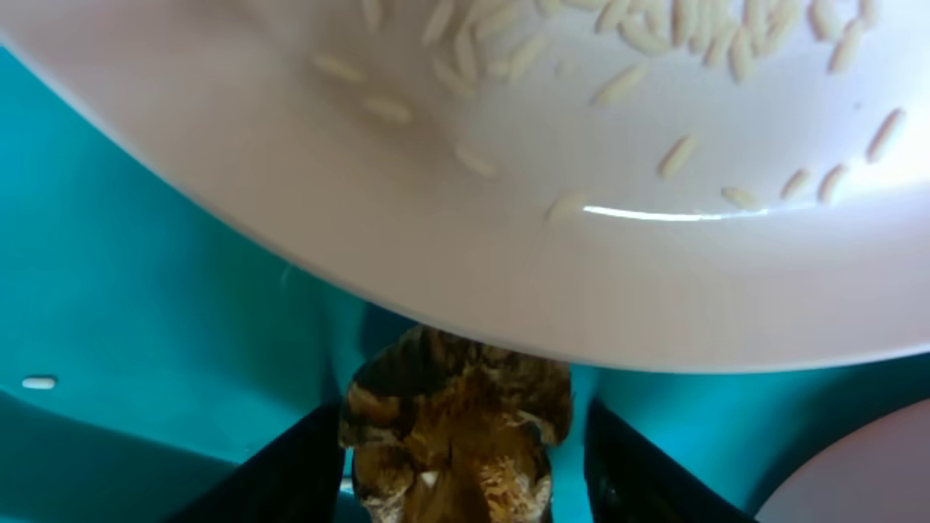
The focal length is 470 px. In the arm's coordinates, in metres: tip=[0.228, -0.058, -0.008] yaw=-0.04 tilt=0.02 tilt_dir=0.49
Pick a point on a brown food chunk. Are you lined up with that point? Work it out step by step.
Brown food chunk: pixel (458, 427)
Where the gripper would land: (462, 423)
Offset right in the image ≈ -0.001 m
Offset up in the image ≈ 0.015 m
Image right, in the arm's axes = (cos(yaw), sin(yaw)) = (cos(-0.04), sin(-0.04)) = (0.999, -0.040)
Image up, in the arm's axes = (-sin(yaw), cos(yaw)) = (0.040, 0.999)
Move = offset right × image right + offset up × image up = -0.001 × (0.999, -0.040) + 0.015 × (0.040, 0.999) = (0.000, 0.015) m
New position = tip + move = (0.228, -0.058) + (0.000, 0.015) = (0.228, -0.043) m
Length of the move = √(0.000² + 0.015²) = 0.015 m
Lined up (within 0.02 m)? 0.015 < 0.02, so yes
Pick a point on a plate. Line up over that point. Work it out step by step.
Plate: pixel (583, 262)
Where the gripper would land: (462, 423)
Offset right in the image ≈ 0.017 m
Offset up in the image ≈ 0.043 m
Image right, in the arm's axes = (cos(yaw), sin(yaw)) = (cos(-0.04), sin(-0.04)) = (0.999, -0.040)
Image up, in the arm's axes = (-sin(yaw), cos(yaw)) = (0.040, 0.999)
Move = offset right × image right + offset up × image up = 0.017 × (0.999, -0.040) + 0.043 × (0.040, 0.999) = (0.019, 0.042) m
New position = tip + move = (0.228, -0.058) + (0.019, 0.042) = (0.247, -0.016) m
Length of the move = √(0.019² + 0.042²) = 0.046 m
Lined up before moving (within 0.02 m)? 0.046 ≥ 0.02, so no
